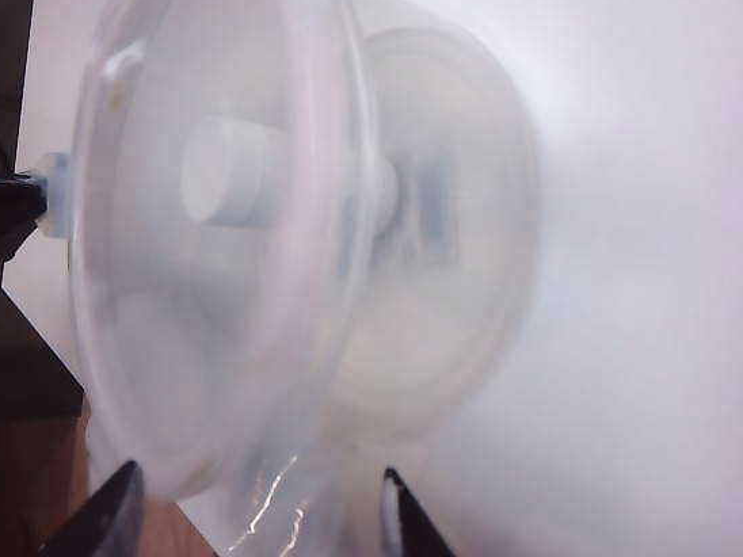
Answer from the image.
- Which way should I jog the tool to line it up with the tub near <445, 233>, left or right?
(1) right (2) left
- (1)
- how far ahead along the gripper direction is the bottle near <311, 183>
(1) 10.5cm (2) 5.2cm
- (2)
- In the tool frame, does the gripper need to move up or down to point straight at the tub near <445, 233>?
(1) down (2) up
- (1)
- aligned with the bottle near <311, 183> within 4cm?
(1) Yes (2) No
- (1)
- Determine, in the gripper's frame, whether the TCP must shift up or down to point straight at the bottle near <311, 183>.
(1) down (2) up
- (2)
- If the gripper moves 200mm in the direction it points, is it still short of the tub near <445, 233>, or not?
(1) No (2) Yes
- (1)
